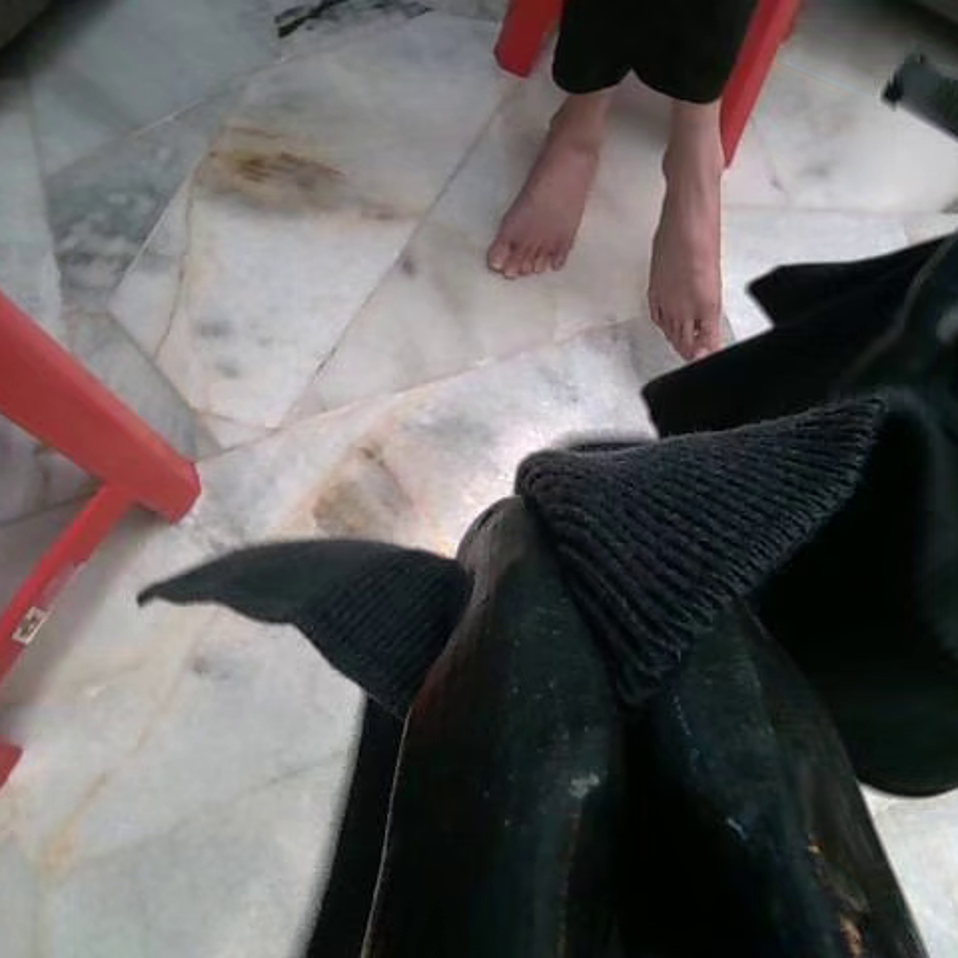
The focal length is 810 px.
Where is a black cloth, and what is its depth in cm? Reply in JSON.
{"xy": [677, 44], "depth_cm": 69.8}
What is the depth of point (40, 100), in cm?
85.0
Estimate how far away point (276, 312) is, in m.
0.815
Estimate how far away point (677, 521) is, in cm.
6.9
